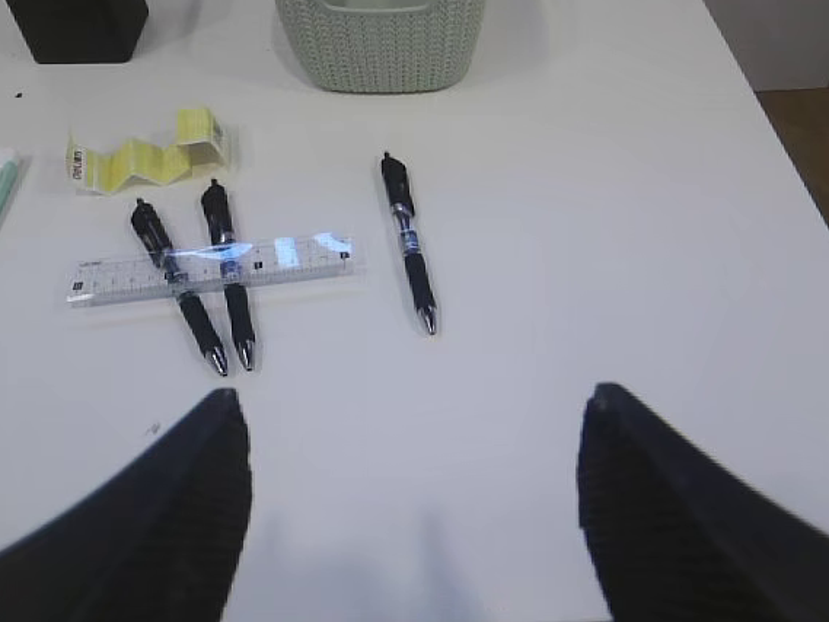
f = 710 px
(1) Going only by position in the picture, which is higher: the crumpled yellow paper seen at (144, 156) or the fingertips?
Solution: the crumpled yellow paper seen at (144, 156)
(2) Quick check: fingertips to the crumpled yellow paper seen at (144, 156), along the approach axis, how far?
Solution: 14.4 inches
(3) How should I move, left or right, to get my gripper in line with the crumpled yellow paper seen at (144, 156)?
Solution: left
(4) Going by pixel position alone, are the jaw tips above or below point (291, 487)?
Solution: above
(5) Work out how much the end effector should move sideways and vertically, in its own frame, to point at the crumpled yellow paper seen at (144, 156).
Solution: left 6.6 inches, down 2.5 inches
